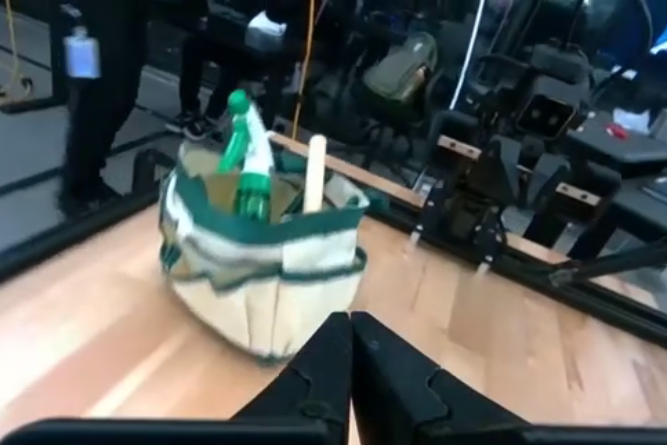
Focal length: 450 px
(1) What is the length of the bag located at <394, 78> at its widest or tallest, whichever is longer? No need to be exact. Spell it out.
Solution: Forty-six centimetres
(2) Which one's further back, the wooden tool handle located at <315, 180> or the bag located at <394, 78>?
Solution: The bag
